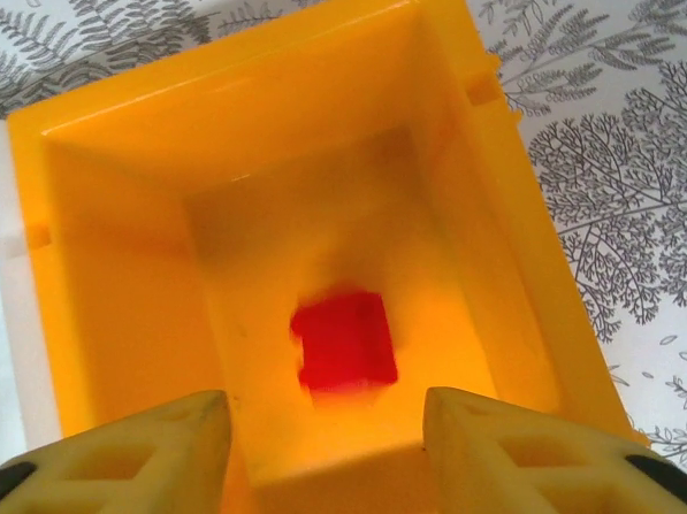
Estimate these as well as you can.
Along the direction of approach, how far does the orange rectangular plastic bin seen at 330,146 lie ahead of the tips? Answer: 107 mm
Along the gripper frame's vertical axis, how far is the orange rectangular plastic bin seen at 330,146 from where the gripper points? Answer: 30 mm up
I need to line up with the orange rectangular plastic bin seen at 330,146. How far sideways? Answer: 3 mm right
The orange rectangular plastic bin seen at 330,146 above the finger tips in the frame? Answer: yes
